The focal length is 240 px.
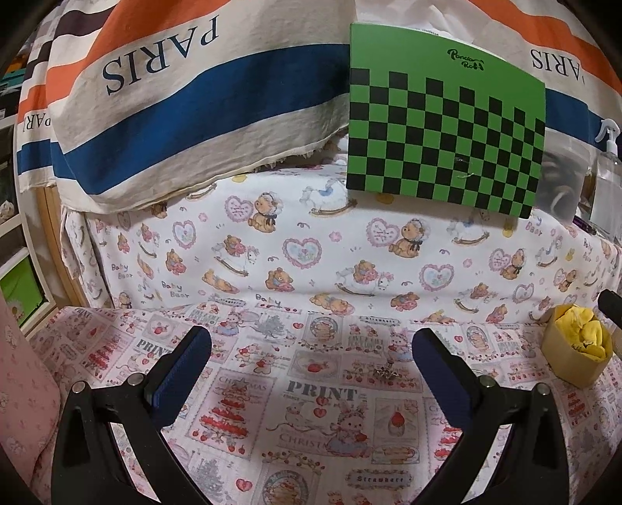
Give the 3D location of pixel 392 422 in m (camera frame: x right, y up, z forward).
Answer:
(0.061, -0.119, 0.137)

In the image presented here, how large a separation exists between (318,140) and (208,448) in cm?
28.6

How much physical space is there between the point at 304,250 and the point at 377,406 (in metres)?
0.148

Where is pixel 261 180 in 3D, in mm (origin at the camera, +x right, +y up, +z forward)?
(-43, 71, 204)

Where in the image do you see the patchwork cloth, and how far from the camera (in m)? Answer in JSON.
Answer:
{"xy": [318, 397], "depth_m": 0.159}

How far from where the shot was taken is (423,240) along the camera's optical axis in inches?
7.61

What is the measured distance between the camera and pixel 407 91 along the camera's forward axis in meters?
0.121

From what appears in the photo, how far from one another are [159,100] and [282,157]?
0.137 metres

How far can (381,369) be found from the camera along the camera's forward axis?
0.184 m

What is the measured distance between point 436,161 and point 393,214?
59mm

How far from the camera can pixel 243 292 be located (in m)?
0.262

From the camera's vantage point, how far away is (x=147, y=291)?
11.93 inches

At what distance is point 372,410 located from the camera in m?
0.148

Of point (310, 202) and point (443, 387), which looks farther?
point (310, 202)

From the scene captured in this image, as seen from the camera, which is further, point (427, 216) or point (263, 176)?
point (263, 176)

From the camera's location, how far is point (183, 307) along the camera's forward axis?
9.87 inches

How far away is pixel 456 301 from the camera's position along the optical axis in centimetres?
21.9

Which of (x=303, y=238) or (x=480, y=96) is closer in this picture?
(x=480, y=96)
